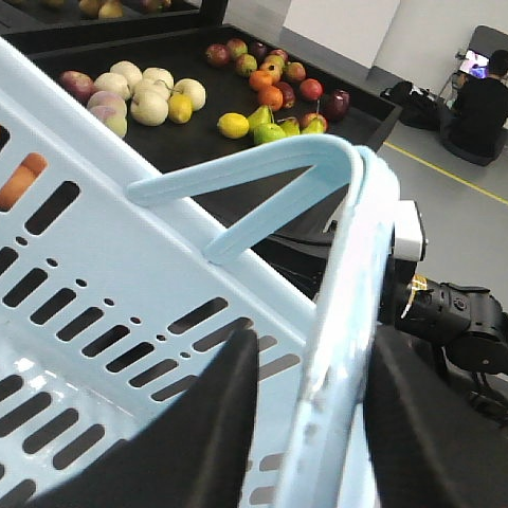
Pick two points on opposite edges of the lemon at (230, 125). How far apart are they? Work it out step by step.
Physical span ≈ 7.5 cm
Edge pixels: (217, 125), (248, 125)
Apparent span = 248 − 217 = 31 px
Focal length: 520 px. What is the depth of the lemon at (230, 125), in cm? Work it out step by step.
Depth = focal length × physical span ÷ apparent span = 520 × 7.5 ÷ 31 = 125.8 cm
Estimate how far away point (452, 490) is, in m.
0.062
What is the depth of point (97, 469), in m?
0.065
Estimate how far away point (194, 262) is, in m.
0.234
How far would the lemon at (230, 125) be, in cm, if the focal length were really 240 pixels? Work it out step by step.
Depth = focal length × physical span ÷ apparent span = 240 × 7.5 ÷ 31 = 58.1 cm
